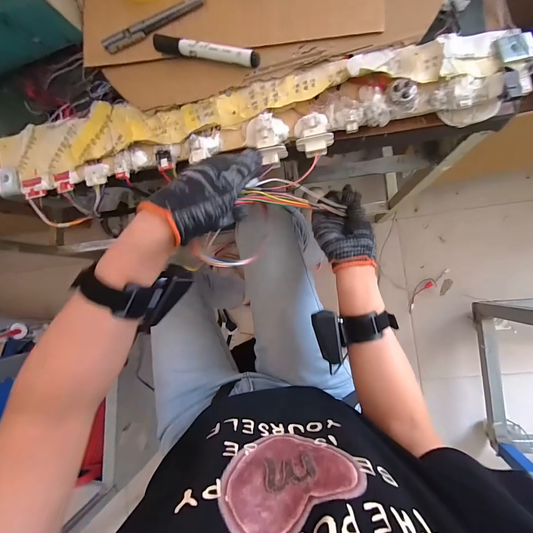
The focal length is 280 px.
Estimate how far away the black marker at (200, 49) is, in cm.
34.4
